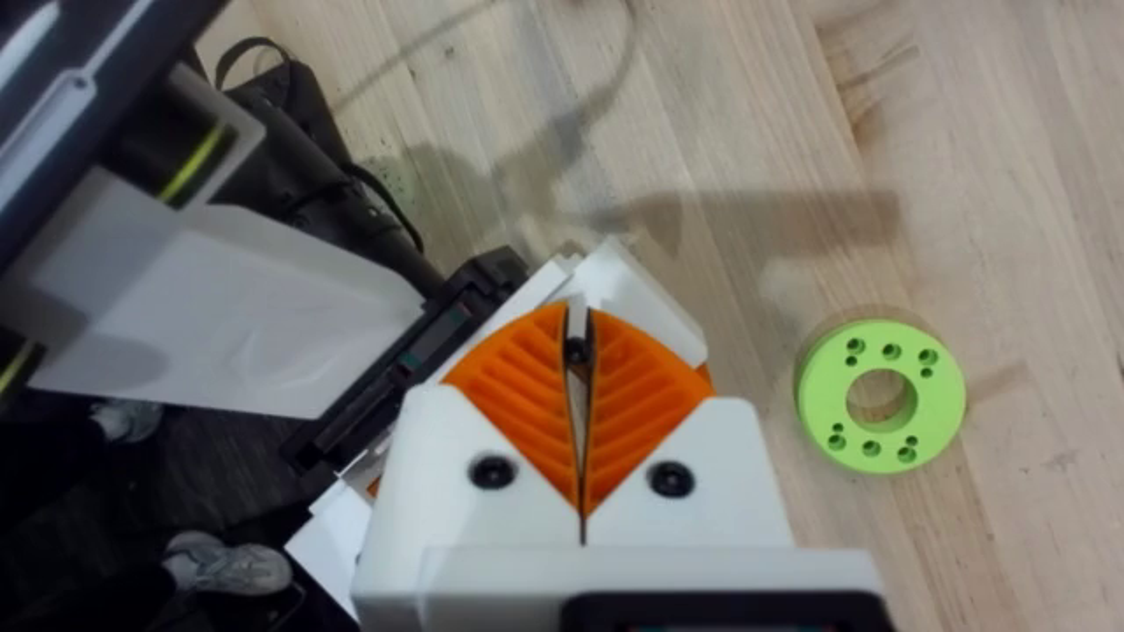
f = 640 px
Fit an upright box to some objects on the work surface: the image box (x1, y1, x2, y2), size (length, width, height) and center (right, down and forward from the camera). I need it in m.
green plastic ring: [796, 320, 966, 474], [0.090, 0.086, 0.021], [0.183, 0.046, 0.374] m

